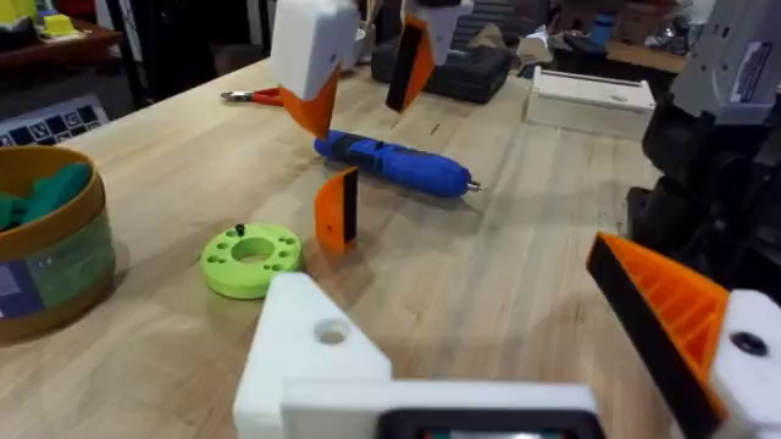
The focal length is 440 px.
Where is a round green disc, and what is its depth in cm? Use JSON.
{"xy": [242, 261], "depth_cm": 41.2}
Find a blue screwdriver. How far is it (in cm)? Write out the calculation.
Location: (424, 171)
Opposite edges: (314, 142), (482, 187)
Apparent size = sqrt((482 - 314)^2 + (187 - 142)^2) = 174 px
Physical size ≈ 22.0 cm
Depth = focal length * physical size / apparent size = 440 * 22.0 / 174 = 55.6 cm
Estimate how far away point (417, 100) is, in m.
0.780
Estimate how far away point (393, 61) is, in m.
0.808
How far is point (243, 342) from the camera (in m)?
0.344
